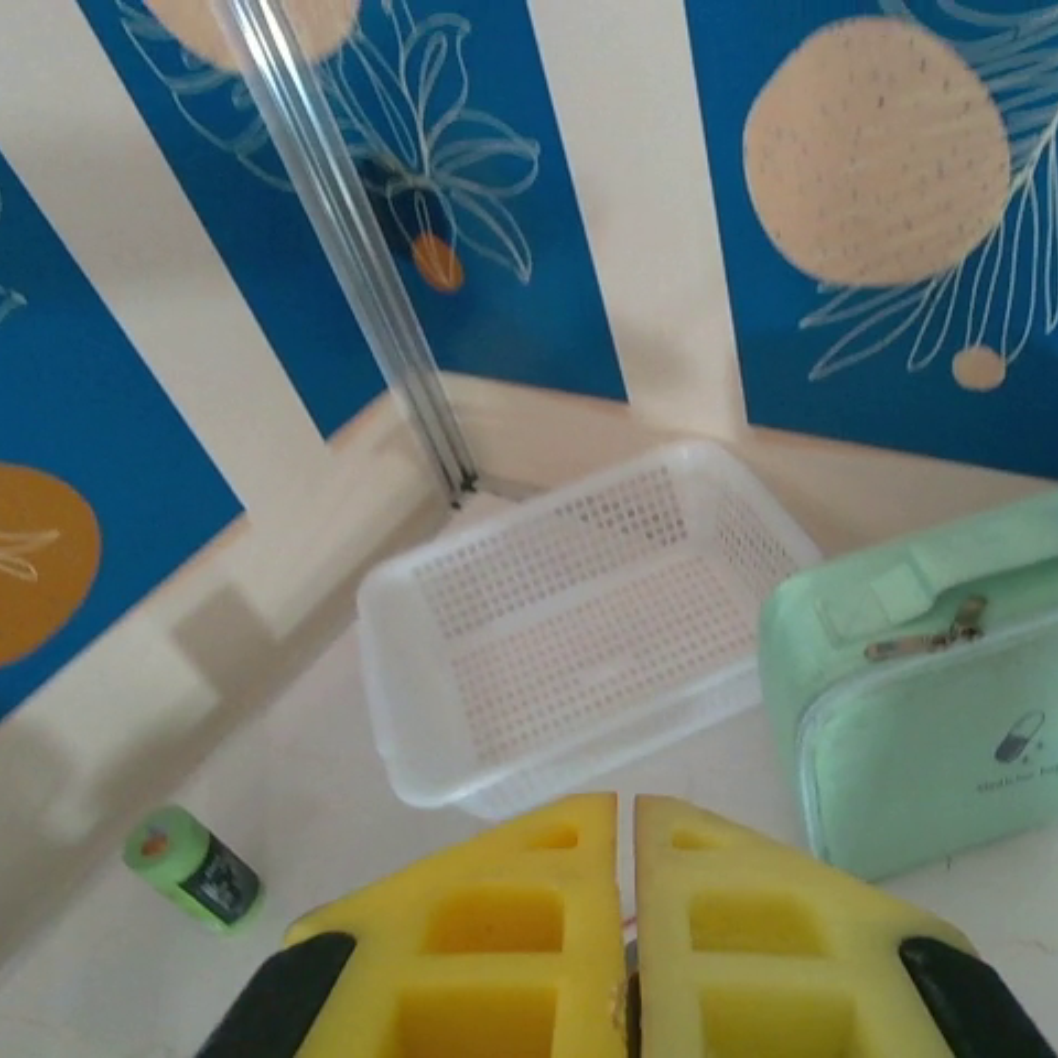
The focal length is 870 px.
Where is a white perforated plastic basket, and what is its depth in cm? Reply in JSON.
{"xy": [576, 624], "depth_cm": 79.1}
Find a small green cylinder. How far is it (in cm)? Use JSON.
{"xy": [195, 867], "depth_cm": 59.8}
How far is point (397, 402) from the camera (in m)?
0.96
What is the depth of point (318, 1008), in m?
0.06
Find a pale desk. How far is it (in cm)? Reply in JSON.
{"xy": [325, 816], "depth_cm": 70.7}
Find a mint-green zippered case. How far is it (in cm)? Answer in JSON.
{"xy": [1012, 664], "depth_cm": 43.5}
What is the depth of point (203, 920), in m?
0.63
